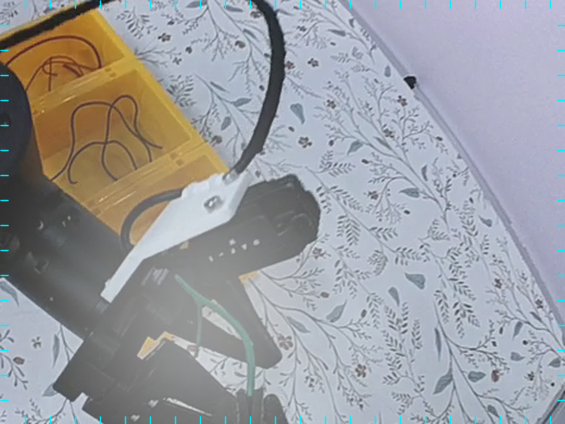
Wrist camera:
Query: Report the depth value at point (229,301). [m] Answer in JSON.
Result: {"result_m": 0.234}
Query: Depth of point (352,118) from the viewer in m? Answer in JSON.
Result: {"result_m": 0.573}
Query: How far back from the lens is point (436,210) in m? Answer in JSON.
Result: {"result_m": 0.558}
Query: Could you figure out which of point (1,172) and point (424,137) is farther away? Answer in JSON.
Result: {"result": "point (424,137)"}
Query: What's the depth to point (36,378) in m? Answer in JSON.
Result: {"result_m": 0.335}
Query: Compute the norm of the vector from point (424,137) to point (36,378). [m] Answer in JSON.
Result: {"result_m": 0.575}
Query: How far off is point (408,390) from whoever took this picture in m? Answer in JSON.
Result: {"result_m": 0.446}
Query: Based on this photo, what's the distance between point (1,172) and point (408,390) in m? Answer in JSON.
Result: {"result_m": 0.454}
